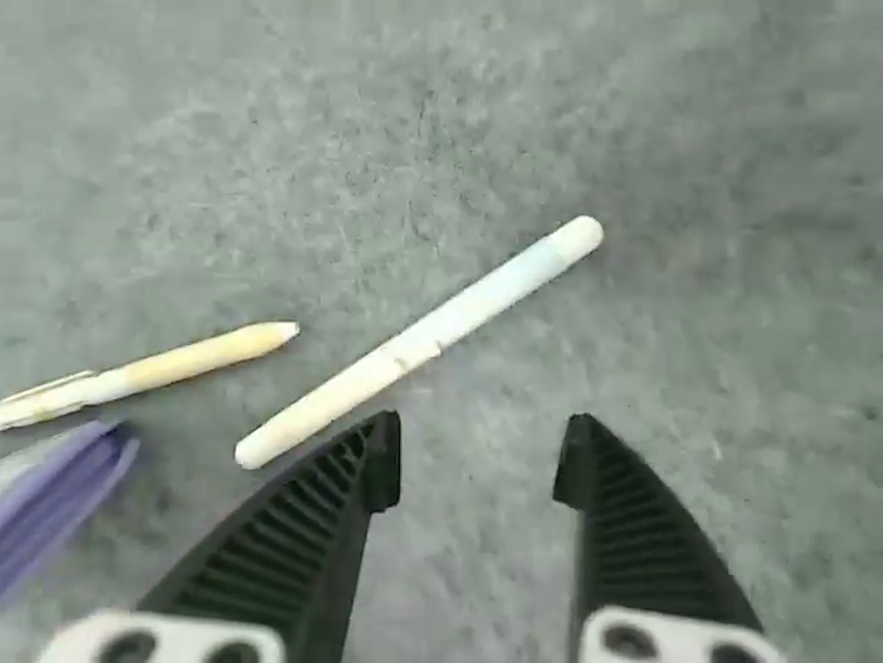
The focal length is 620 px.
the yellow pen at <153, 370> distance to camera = 228 millimetres
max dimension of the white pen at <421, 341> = 146 millimetres
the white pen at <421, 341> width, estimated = 13 millimetres
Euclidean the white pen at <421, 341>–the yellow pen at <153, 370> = 103 millimetres
